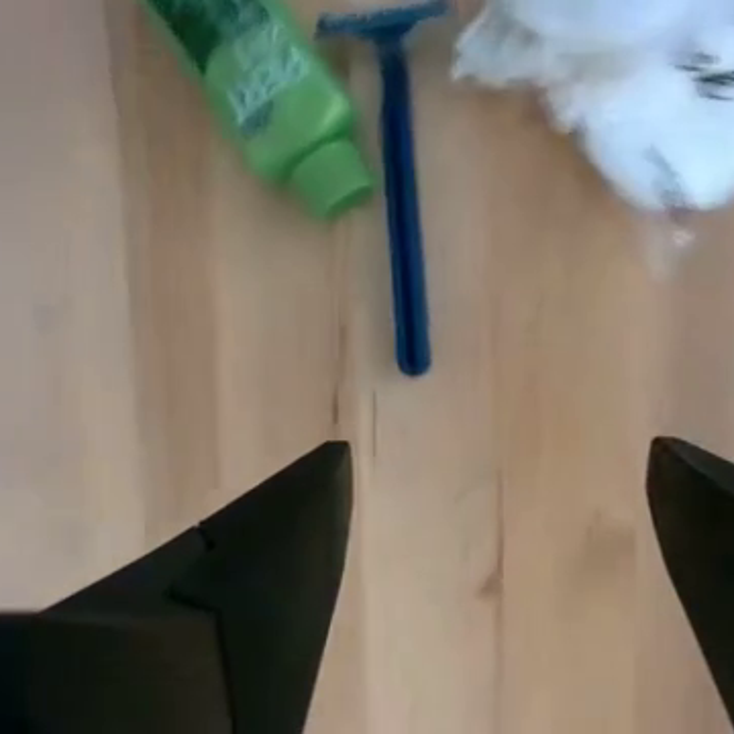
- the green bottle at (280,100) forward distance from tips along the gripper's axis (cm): 11
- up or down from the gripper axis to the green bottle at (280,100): up
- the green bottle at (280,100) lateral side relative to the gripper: left
